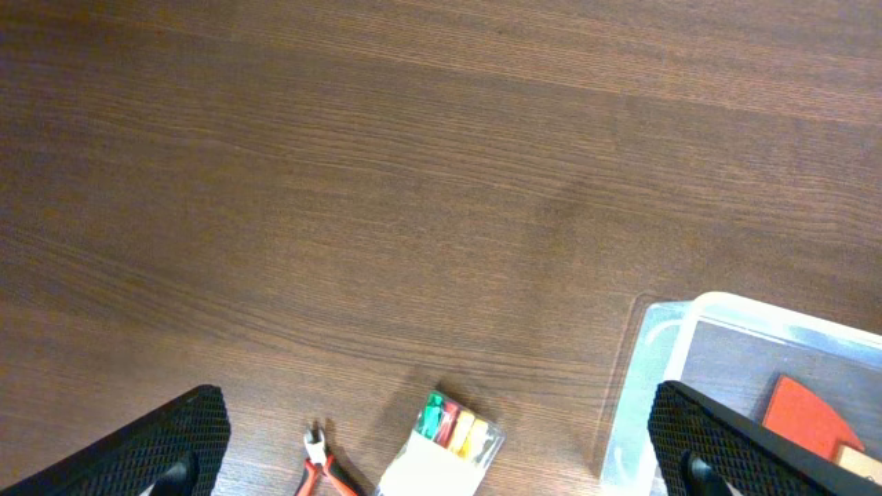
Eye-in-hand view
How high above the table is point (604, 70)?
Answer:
0.0 centimetres
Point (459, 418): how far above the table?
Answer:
1.8 centimetres
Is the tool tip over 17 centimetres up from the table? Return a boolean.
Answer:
True
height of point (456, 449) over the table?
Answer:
2.5 centimetres
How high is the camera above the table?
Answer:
39.4 centimetres
